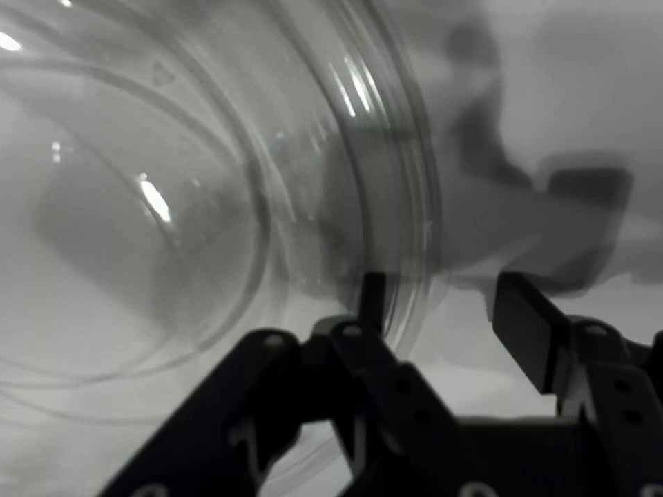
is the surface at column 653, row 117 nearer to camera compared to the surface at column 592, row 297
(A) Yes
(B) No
A
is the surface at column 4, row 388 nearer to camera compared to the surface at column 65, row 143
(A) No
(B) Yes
A
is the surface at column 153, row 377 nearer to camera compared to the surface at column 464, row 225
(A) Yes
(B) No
B
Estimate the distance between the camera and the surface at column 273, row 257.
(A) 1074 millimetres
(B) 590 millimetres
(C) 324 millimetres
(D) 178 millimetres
D
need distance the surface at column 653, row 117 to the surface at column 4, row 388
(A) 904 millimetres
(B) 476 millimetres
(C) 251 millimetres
C
